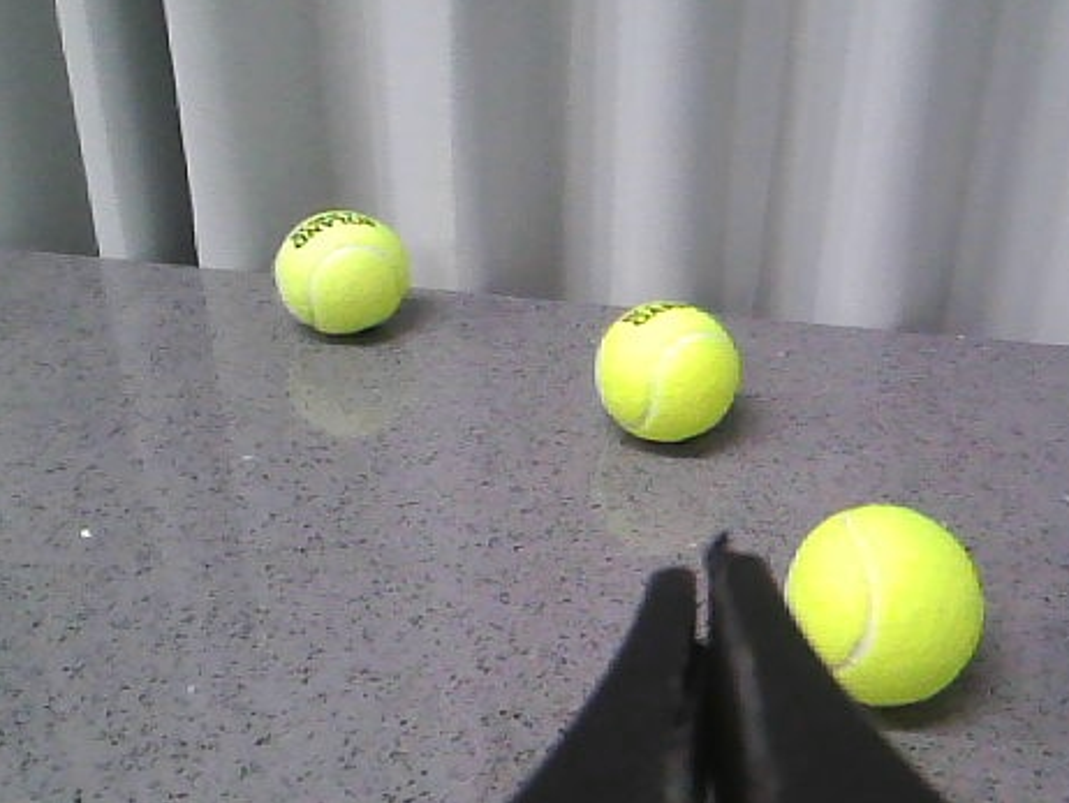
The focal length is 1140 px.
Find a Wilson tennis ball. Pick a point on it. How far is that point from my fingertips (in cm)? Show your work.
Where the fingertips would meet: at (718, 647), depth: about 11.7 cm
Wilson tennis ball: at (885, 593), depth: about 36.9 cm
Forward = object depth - fingertip depth = 36.9 - 11.7 = 25.2 cm
Right of the fingertips: about 6.0 cm
Down from the fingertips: about 5.2 cm
Total distance = sqrt(forward^2 + right^2 + down^2) = sqrt(25.2^2 + 6.0^2 + 5.2^2) = 26.4 cm
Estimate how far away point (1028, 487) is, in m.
0.535
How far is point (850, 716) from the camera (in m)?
0.084
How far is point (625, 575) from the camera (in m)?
0.455
